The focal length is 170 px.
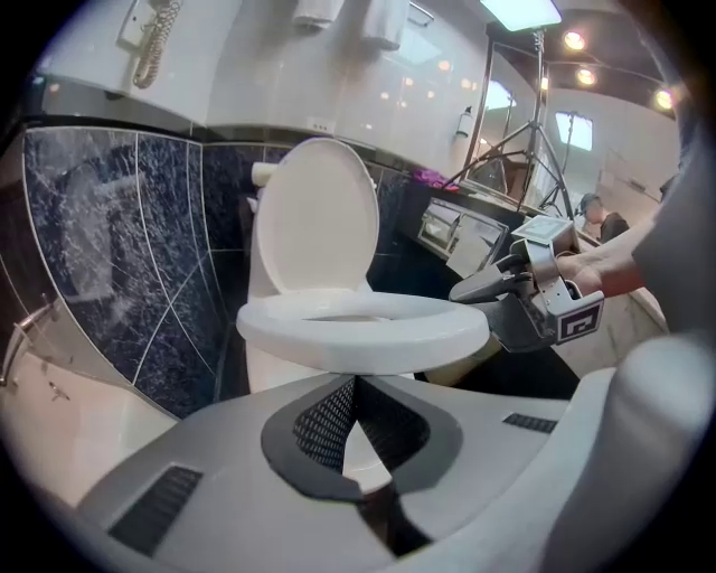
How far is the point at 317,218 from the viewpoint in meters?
0.452

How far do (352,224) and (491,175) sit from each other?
934 millimetres

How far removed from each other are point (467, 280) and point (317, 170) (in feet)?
1.448

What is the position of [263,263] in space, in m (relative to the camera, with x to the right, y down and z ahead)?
(-0.249, -0.055, 0.425)

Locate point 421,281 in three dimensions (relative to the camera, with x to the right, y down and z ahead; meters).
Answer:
(0.449, -0.016, 1.105)

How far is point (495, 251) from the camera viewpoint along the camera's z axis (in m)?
0.385

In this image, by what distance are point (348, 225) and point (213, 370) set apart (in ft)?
2.463

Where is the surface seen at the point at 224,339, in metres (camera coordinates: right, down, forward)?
(-0.644, 0.276, 0.689)

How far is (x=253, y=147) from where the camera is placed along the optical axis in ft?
1.414

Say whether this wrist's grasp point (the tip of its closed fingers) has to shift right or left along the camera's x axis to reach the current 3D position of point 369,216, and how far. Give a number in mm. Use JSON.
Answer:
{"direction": "right", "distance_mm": 37}

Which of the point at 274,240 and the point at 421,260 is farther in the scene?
the point at 421,260

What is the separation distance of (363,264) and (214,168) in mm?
635

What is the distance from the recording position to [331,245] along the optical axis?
49.4 centimetres

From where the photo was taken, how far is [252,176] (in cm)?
43.3

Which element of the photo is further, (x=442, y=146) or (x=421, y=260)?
(x=421, y=260)

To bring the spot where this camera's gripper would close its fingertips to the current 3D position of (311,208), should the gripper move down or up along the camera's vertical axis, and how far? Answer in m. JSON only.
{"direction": "up", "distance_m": 0.261}

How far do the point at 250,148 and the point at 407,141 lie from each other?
0.623m

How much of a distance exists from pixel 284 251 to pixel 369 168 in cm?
48.8

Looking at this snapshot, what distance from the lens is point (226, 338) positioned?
0.712 meters

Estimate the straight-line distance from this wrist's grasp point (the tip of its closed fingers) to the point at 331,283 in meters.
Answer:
0.437

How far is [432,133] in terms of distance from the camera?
58.0cm

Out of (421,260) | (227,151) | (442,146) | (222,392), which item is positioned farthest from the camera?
(421,260)

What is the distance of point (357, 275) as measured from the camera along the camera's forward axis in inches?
21.94

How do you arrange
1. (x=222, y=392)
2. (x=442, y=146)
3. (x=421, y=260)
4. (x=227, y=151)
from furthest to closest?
(x=421, y=260) → (x=442, y=146) → (x=222, y=392) → (x=227, y=151)

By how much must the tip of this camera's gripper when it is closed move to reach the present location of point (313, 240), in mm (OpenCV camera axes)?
(-127, -179, 359)

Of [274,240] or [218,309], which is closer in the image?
[274,240]

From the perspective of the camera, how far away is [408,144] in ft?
1.942
